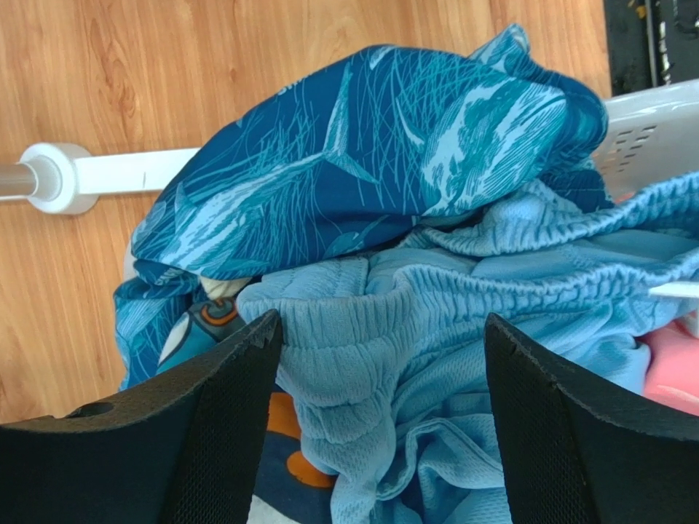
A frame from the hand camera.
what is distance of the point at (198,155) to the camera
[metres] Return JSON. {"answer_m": 0.21}
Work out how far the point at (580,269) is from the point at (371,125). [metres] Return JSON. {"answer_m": 0.10}
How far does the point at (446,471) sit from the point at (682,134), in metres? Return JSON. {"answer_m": 0.18}
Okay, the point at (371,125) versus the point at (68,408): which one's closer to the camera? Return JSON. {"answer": "point at (371,125)"}
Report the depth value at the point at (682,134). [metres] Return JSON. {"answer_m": 0.21}
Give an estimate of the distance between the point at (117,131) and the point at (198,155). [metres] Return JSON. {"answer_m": 0.24}
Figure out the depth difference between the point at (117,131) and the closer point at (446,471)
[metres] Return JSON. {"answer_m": 0.25}
